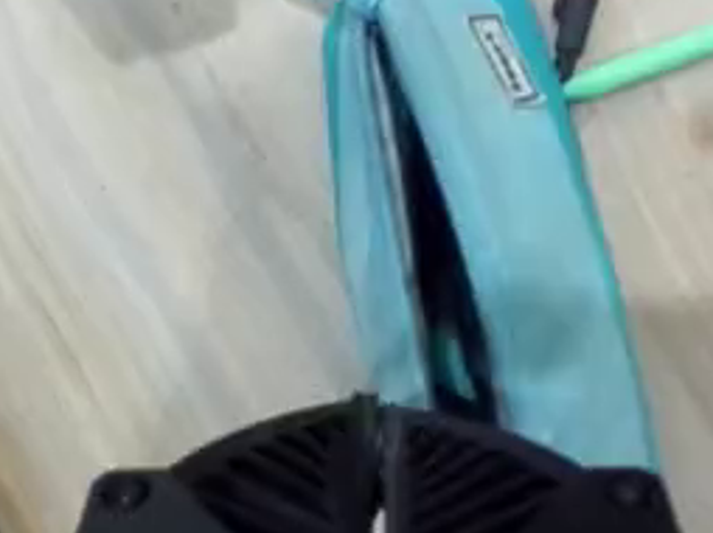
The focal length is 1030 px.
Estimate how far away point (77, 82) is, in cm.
41.0
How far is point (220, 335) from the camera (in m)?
0.406
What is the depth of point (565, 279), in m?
0.314
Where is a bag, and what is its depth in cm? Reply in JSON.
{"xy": [472, 211], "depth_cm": 29.1}
